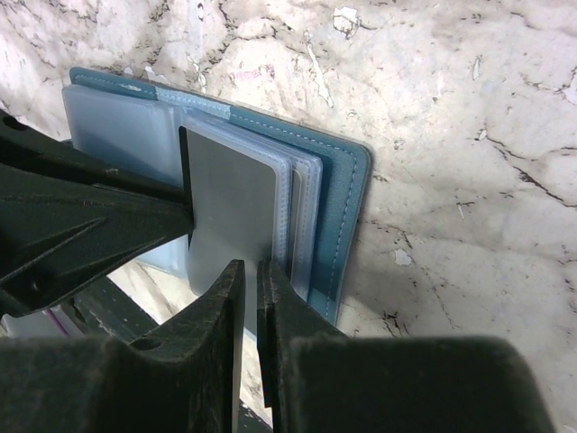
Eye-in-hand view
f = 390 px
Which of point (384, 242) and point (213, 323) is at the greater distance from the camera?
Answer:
Point (384, 242).
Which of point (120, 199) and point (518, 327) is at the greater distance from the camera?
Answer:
Point (120, 199).
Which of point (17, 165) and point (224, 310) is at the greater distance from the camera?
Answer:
Point (17, 165).
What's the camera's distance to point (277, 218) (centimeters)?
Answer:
13.8 cm.
